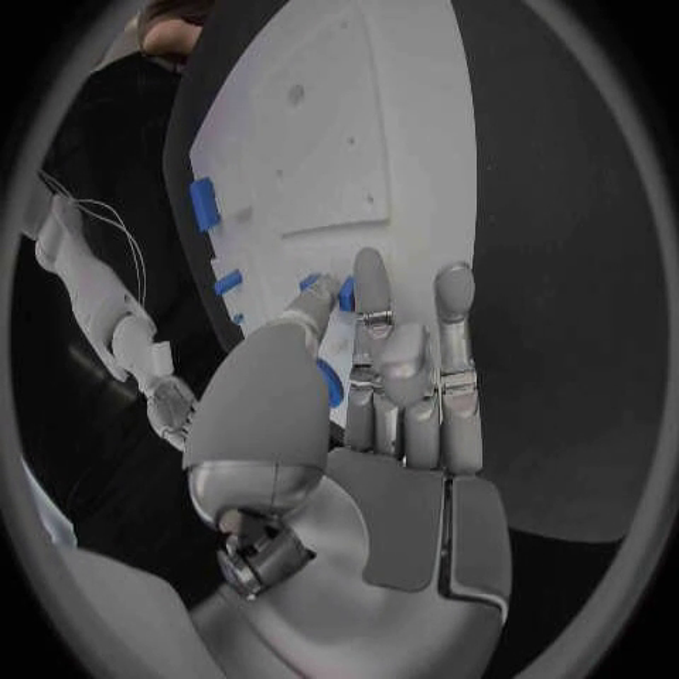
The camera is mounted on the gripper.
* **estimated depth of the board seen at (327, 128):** 97 millimetres
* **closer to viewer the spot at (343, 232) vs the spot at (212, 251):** the spot at (343, 232)
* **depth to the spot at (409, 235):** 111 millimetres
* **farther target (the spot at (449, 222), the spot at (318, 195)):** the spot at (318, 195)
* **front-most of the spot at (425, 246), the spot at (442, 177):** the spot at (442, 177)
